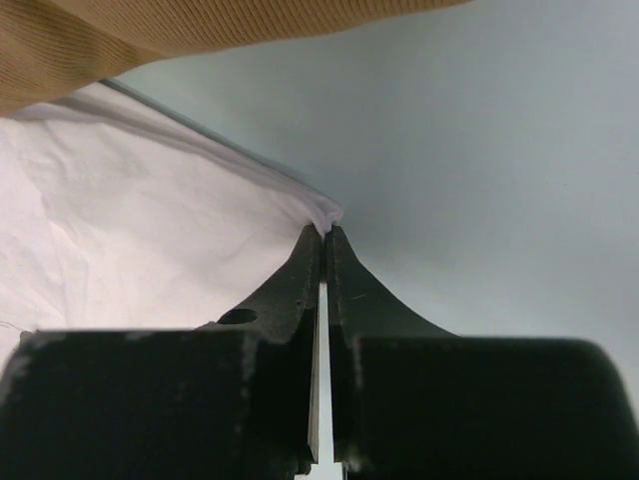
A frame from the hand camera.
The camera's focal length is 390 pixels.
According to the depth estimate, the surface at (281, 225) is 164 millimeters from the camera.
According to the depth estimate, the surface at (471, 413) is 34 millimeters from the camera.
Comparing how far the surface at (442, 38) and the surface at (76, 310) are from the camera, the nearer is the surface at (442, 38).
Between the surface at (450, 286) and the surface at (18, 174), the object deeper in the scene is the surface at (18, 174).
